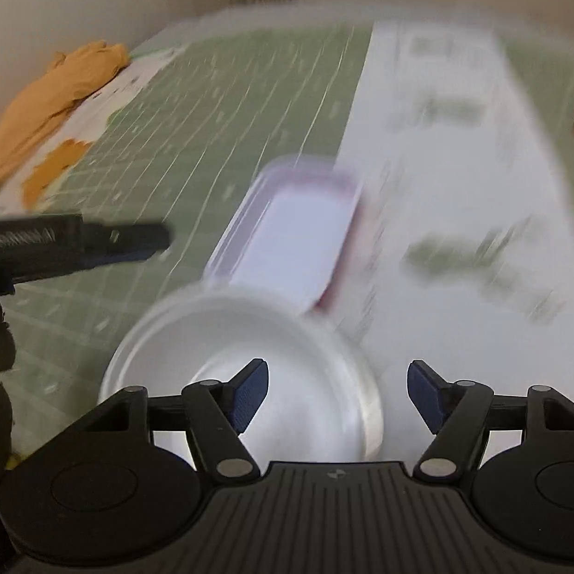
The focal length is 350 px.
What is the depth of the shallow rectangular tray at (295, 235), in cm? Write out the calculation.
Actual size ≈ 11.4 cm
Edge pixels: (239, 207), (343, 246)
Apparent size = √((343 - 239)² + (246 - 207)²) = 111 px
Distance from the camera = focal length × actual size / apparent size = 350 × 11.4 / 111 = 35.9 cm
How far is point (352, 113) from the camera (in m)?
0.46
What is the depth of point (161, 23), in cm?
110.7
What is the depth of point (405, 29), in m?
0.65
